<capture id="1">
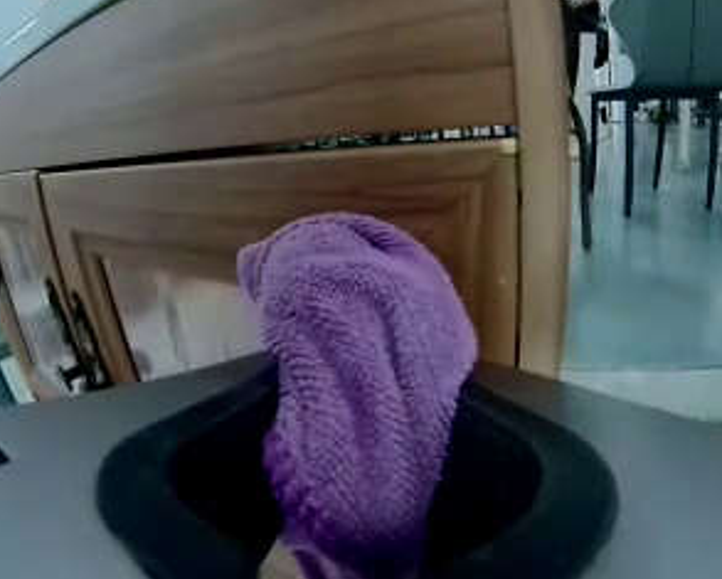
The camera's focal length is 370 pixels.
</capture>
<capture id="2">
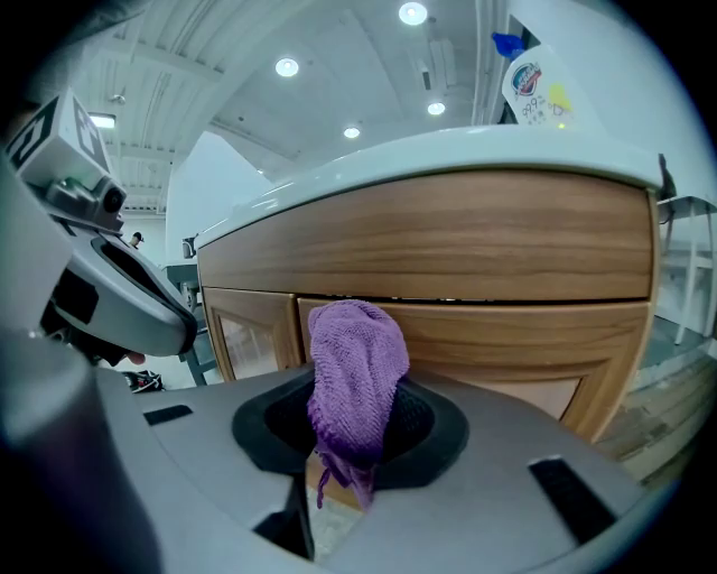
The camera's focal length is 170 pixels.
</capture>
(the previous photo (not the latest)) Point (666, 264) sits 0.74 m from the camera.
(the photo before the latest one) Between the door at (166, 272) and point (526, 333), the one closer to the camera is point (526, 333).
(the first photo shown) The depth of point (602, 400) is 0.08 m.
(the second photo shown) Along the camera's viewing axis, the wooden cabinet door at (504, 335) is 0.07 m out.
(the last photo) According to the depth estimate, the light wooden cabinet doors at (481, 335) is 0.08 m from the camera.
